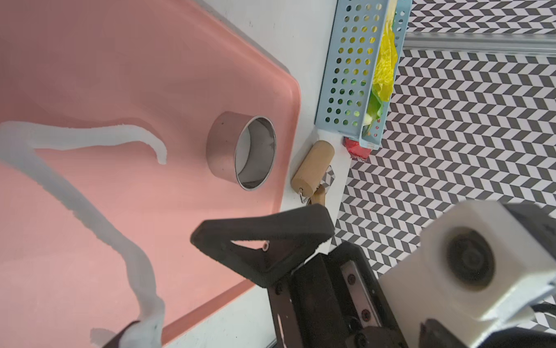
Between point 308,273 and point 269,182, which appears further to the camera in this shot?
point 269,182

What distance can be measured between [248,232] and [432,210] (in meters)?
0.759

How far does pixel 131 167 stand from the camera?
8.16 inches

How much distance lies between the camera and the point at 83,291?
195 millimetres

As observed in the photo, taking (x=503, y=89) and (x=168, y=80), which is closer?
(x=168, y=80)

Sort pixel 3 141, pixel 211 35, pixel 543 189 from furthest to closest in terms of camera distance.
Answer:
1. pixel 543 189
2. pixel 211 35
3. pixel 3 141

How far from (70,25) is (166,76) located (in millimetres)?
74

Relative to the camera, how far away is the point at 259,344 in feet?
1.775

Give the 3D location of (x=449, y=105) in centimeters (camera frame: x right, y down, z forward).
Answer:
(44.9, -17.1, 74.9)

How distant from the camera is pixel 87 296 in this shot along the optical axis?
200 mm

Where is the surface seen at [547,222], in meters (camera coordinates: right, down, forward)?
(0.100, 0.016, 0.109)

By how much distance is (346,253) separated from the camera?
0.177 meters

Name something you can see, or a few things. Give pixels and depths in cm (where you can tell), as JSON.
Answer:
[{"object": "steel ring cutter", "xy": [238, 149]}, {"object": "wooden roller", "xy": [312, 164], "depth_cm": 47.8}]

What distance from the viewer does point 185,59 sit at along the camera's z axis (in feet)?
0.759

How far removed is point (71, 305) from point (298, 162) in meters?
0.368

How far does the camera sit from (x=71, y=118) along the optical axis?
6.39 inches

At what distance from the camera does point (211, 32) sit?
251mm

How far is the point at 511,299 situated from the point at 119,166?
225 millimetres
